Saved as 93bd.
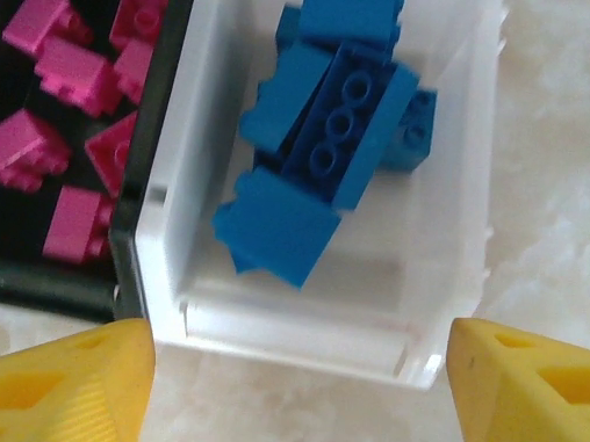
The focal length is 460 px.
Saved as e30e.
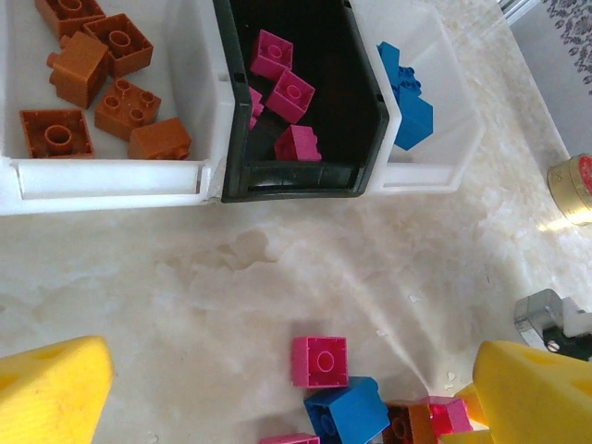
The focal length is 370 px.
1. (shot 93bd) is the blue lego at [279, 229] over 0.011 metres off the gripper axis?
yes
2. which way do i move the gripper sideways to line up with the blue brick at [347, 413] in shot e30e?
right
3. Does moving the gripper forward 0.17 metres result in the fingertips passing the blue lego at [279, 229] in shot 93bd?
yes
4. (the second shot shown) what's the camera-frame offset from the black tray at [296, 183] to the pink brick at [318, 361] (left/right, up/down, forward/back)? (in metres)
right by 0.014 metres, then down by 0.119 metres, then back by 0.022 metres
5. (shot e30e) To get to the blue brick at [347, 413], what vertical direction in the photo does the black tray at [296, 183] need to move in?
down
